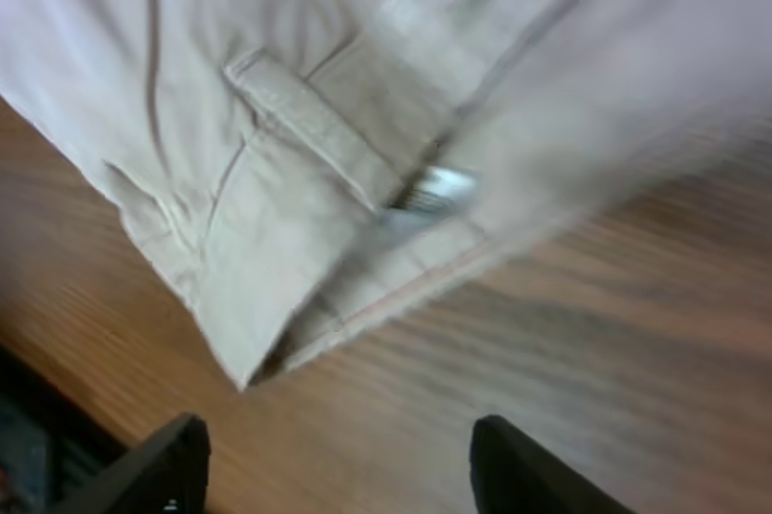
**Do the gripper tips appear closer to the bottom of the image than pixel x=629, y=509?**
no

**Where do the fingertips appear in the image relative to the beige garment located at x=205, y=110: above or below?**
below

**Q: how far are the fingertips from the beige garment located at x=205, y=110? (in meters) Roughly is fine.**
0.16

